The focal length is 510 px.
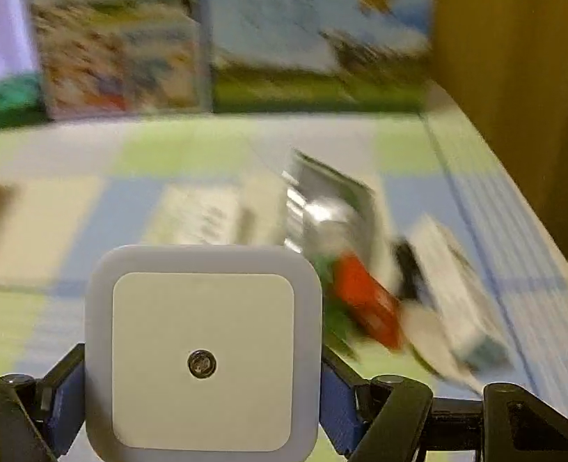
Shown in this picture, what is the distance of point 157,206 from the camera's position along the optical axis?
49.3cm

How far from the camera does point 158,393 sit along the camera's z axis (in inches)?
4.53

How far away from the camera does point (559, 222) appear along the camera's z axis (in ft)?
3.147

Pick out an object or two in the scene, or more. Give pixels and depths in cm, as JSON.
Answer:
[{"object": "foil bag", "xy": [335, 215], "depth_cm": 40.4}, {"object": "slim box", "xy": [461, 299], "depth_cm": 34.3}, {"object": "night light", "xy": [203, 362], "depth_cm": 11.9}, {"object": "printed cartons", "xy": [120, 20], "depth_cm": 57.0}, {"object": "tablecloth", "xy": [36, 327], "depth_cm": 36.4}]

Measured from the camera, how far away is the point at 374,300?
0.349 meters

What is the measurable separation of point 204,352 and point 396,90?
0.578 metres

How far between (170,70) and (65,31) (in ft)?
0.472

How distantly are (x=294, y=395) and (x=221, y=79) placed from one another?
0.559 metres

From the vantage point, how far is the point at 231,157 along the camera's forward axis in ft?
1.867

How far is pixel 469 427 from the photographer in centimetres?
8.7

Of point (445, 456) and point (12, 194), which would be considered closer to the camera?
point (445, 456)

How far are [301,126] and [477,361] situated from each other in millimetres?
385

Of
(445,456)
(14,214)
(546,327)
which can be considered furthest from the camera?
(14,214)

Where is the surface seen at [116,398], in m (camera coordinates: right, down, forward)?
(-0.038, 0.040, 0.114)

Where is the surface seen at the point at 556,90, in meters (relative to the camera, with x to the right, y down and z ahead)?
(0.479, -0.235, 0.791)

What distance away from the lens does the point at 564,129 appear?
836 mm

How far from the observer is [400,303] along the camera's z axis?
1.223ft

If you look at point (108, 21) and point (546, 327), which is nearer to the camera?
point (546, 327)
